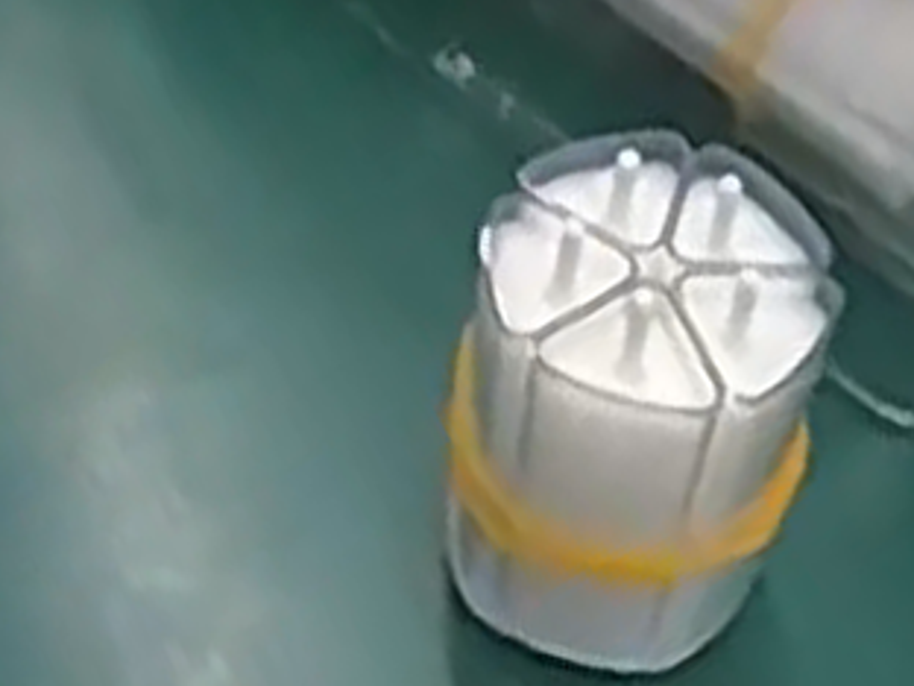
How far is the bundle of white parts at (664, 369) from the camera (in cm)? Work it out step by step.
Edge pixels: (640, 129), (640, 673)
Real size: about 6.6 cm
Size in pixels = 673 - 129 = 544 px
Focal length: about 2320 px
Depth = focal length * real size / size in pixels = 2320 * 6.6 / 544 = 28.1 cm
